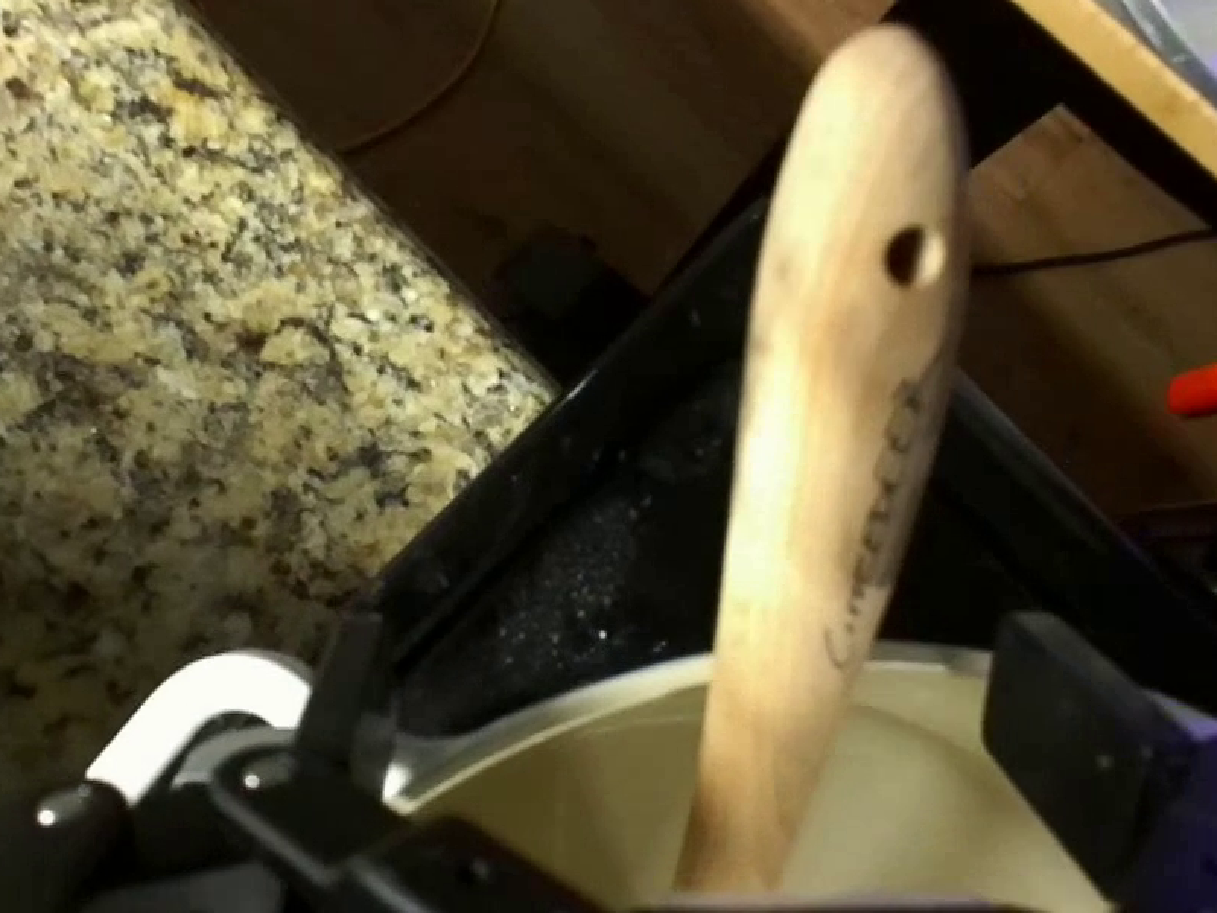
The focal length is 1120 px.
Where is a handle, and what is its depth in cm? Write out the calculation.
Location: (864, 253)
Edges: (737, 451), (926, 475)
Size in the image = √((926 − 737)² + (475 − 451)²) = 191 px
Actual size ≈ 2.1 cm
Depth = focal length × actual size ÷ size in the image = 1120 × 2.1 ÷ 191 = 12.3 cm
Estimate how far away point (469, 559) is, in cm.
27.1
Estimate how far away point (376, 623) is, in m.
0.151
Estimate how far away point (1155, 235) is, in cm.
124.8
